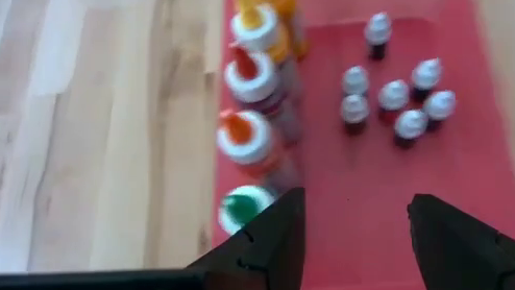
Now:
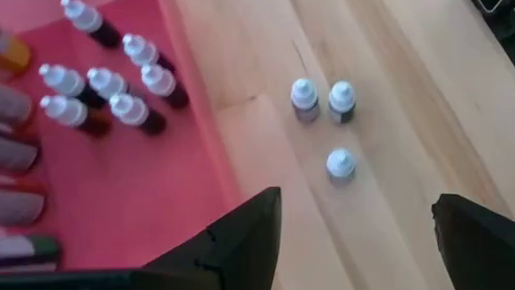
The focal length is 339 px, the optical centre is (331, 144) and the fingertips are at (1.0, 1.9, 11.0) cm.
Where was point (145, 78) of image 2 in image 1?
[437, 102]
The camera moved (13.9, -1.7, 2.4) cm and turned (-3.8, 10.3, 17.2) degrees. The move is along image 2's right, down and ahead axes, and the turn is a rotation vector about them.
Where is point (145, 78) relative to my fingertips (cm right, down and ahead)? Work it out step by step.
Same point in image 1: (437, 102)
Lens distortion: small
Corrected for the turn = (437, 102) rotated by (3.8, -10.3, -17.2) degrees = (355, 61)
Shift in x = 355 - 145 = 210 px
Pixels from centre = 355 - 331 = 24 px
Depth = (focal length · move right - pixels from centre · move ahead) / shift = (339 · 13.9 - 24 · 2.4) / 210 = (4712.1 - 57.6) / 210 = 4654.5 / 210 = 22.2 cm
Right of the camera = (x - centre x) · depth / focal length = (145 - 331) · 22.2 / 339 = -12.2 cm
Down from the camera = (y - centre y) · depth / focal length = (78 - 144) · 22.2 / 339 = -4.3 cm
From the fingertips = (right, down, depth) - fingertips = (-12.2, -4.3, 22.2) - (1.0, 1.9, 11.0) = (-13.2, -6.2, 11.2) cm
Between the fingers? no
